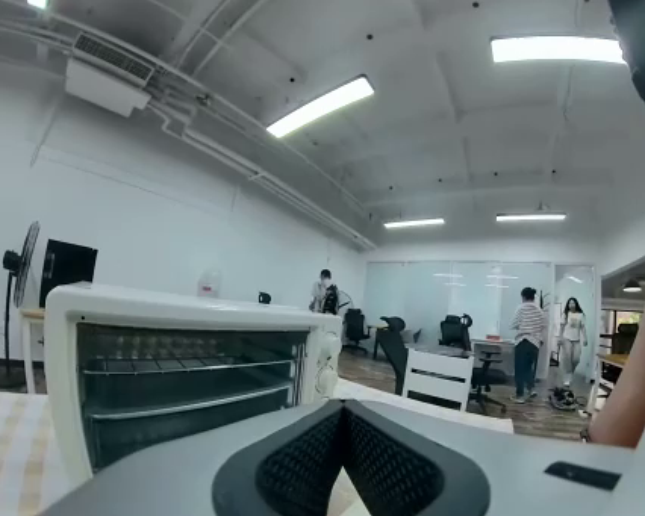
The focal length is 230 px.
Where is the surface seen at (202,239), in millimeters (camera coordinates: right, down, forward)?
(-1625, -270, 2942)

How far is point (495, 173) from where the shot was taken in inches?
133.87

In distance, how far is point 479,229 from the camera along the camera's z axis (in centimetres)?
440.1

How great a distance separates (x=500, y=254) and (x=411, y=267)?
6.545 ft

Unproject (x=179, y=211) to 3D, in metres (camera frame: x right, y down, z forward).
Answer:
(-1.841, -0.637, 2.726)

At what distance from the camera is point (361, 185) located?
485.1cm

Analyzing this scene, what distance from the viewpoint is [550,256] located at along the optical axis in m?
3.327

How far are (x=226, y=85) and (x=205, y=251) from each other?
2235mm

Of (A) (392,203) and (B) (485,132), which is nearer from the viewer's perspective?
(B) (485,132)

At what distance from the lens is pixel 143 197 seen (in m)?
2.376

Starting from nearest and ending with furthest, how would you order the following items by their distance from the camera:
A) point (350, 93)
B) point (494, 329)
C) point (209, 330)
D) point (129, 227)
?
point (209, 330)
point (350, 93)
point (129, 227)
point (494, 329)

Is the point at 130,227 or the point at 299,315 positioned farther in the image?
the point at 130,227

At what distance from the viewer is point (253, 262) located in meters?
3.529

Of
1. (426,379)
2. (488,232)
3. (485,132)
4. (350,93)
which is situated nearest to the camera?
(426,379)

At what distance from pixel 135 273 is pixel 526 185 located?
587.3 centimetres

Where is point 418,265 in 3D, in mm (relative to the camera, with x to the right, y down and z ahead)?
(2226, 147, 5021)

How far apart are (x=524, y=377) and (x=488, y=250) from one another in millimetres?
2755

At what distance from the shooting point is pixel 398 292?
5.107 m

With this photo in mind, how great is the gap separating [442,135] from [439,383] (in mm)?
3423

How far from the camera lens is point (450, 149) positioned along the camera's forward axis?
3.222 meters

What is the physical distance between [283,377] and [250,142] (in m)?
3.787

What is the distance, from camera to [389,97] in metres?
2.590

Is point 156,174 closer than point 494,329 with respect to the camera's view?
Yes
